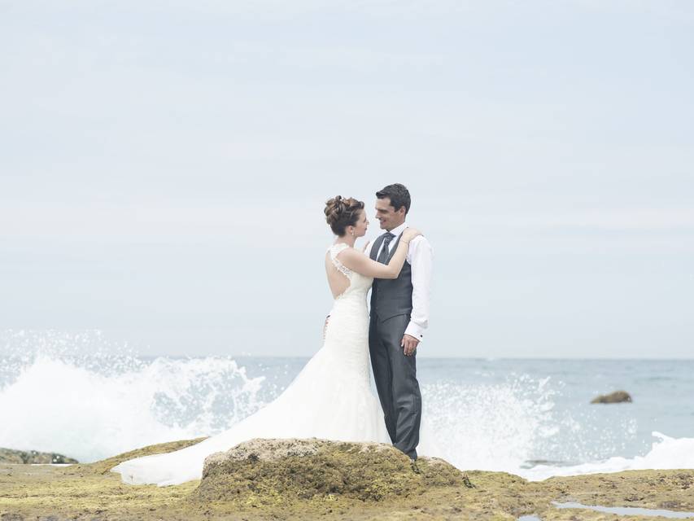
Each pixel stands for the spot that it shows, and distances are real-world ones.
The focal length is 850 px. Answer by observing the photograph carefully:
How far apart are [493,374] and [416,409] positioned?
48103 mm

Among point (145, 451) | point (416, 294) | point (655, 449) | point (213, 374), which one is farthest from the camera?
point (213, 374)

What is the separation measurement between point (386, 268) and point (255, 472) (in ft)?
6.89

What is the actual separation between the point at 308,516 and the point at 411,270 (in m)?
2.47

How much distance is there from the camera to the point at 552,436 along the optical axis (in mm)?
22861

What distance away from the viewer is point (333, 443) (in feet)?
21.0

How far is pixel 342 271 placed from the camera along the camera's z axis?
7618 millimetres

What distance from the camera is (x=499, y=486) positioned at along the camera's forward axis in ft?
23.5

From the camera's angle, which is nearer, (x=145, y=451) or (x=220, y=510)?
(x=220, y=510)

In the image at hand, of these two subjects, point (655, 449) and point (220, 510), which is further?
point (655, 449)

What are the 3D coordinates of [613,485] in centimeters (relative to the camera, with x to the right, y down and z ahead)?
(222, 188, 706)

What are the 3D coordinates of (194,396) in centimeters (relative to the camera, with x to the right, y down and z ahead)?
(-554, 494, 3070)

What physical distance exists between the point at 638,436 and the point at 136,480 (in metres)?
19.2

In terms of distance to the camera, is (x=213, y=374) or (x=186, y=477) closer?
(x=186, y=477)

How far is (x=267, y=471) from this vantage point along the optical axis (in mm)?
6206

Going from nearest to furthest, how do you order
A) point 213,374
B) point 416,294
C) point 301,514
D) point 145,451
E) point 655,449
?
point 301,514
point 416,294
point 145,451
point 655,449
point 213,374

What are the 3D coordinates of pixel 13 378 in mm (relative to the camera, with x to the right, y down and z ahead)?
(-6395, 2271, 16253)

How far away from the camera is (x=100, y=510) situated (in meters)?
6.33

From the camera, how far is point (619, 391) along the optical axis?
3416 cm

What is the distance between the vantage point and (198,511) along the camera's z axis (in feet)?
19.5

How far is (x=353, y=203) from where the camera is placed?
763cm

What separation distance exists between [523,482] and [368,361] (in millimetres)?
1746

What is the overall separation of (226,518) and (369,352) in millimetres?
2434
